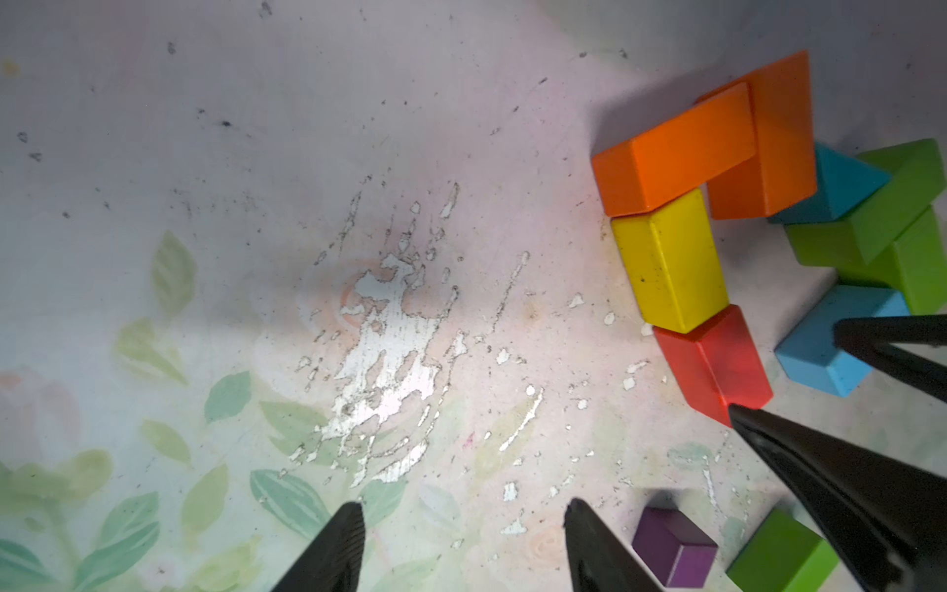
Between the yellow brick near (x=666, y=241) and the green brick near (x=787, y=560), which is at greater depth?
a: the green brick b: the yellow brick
a
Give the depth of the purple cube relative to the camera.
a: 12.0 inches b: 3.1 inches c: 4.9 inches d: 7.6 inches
d
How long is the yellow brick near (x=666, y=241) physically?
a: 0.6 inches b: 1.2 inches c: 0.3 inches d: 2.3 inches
d
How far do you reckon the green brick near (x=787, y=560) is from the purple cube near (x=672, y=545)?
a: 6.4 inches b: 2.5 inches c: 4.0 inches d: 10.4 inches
c
